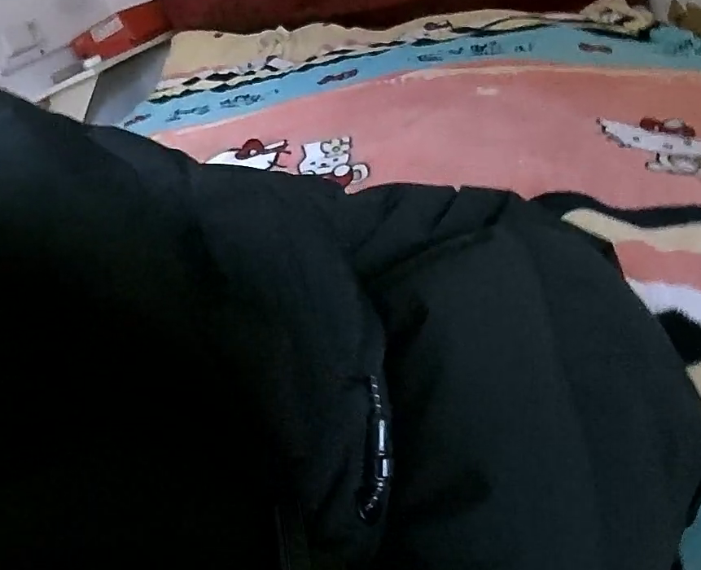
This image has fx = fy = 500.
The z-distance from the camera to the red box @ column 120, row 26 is 127 centimeters.
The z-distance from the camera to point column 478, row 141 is 55 centimeters.
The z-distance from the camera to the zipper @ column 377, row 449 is 12 centimeters.
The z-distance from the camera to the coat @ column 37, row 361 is 10 centimeters.
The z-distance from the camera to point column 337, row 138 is 63 centimeters.
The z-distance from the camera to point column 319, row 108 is 77 centimeters.
